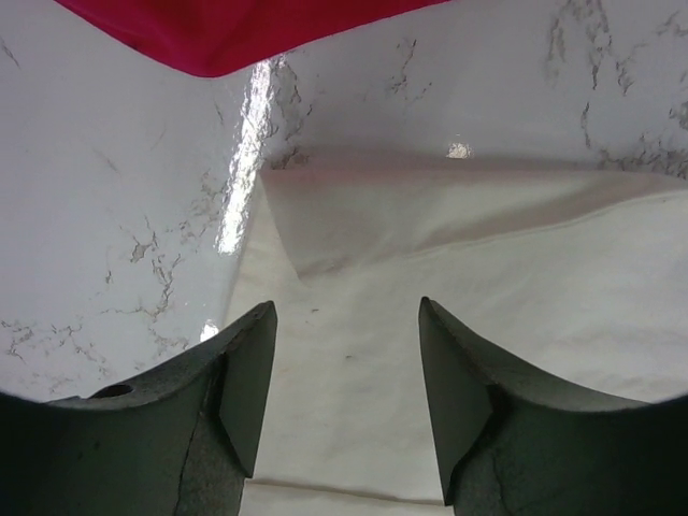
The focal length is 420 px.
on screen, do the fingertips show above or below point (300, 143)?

below

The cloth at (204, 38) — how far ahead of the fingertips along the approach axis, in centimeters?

about 6.0 centimeters

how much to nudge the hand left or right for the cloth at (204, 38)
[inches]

1.8 inches left

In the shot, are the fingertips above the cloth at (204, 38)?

no

